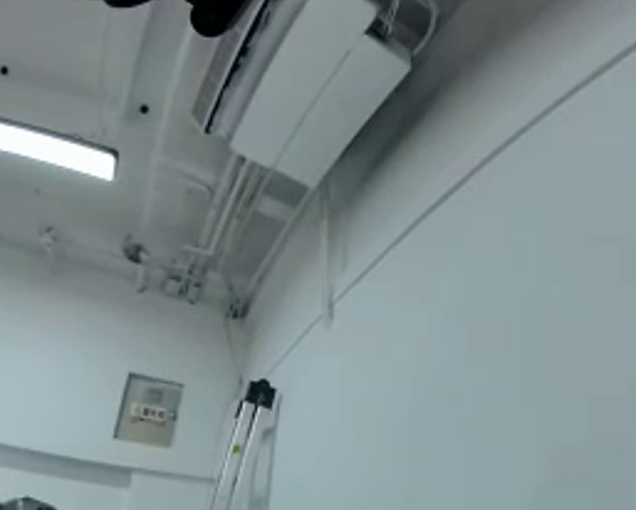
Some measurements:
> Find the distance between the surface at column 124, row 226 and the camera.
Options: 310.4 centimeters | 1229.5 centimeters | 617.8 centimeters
310.4 centimeters
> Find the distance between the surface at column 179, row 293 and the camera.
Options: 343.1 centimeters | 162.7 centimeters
343.1 centimeters
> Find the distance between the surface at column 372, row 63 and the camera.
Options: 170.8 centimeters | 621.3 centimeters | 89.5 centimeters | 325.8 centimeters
170.8 centimeters
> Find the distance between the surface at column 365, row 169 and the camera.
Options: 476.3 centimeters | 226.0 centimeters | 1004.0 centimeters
226.0 centimeters
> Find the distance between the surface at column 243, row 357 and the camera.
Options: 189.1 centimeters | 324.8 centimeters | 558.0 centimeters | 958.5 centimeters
324.8 centimeters
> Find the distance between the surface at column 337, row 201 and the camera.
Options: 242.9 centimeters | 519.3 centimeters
242.9 centimeters
